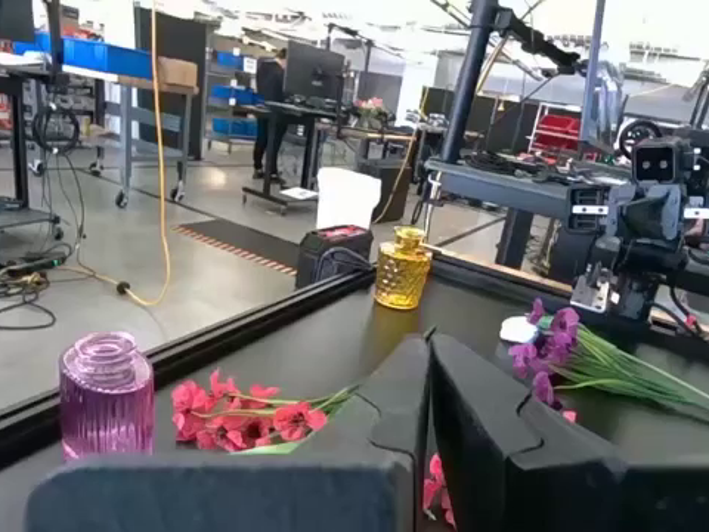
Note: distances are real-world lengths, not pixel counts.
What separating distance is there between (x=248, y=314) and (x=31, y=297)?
7.359 ft

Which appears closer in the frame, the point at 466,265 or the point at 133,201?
the point at 466,265

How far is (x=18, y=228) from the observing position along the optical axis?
3.072 m

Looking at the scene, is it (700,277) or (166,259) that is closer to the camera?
(700,277)

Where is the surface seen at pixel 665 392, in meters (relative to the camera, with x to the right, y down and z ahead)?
(0.334, 0.136, 0.487)

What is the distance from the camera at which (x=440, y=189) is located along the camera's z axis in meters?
1.188

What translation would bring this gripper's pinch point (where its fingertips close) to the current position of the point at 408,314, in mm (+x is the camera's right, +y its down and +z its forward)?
(54, 43, 519)

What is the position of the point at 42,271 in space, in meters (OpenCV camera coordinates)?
(-1.628, 0.028, 2.595)

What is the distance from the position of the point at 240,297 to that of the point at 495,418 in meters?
2.643

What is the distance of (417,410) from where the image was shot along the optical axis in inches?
2.67

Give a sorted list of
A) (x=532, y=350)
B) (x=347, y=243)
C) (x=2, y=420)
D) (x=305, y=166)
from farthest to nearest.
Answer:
1. (x=305, y=166)
2. (x=347, y=243)
3. (x=532, y=350)
4. (x=2, y=420)

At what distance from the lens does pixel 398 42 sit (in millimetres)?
5222

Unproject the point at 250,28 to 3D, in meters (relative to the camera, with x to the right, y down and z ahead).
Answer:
(-1.139, -2.612, 5.355)

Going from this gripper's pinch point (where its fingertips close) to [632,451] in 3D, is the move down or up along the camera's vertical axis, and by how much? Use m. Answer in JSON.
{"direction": "down", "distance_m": 0.145}

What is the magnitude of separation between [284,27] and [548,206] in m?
5.173

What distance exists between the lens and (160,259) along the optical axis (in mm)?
2968

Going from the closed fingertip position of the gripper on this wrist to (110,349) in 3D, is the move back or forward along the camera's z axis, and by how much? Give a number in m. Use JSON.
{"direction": "forward", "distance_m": 0.192}

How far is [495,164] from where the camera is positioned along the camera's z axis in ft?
3.955

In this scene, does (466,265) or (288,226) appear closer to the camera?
(466,265)

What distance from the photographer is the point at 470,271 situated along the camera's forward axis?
2.640 ft

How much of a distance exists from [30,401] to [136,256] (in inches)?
111.70

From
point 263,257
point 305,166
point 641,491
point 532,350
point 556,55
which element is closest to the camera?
point 641,491

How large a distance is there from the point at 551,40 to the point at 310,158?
3.653 metres

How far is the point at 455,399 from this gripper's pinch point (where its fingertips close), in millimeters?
30

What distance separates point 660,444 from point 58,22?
11.110 feet

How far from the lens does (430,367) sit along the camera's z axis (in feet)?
0.283

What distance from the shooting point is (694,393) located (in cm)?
48.4
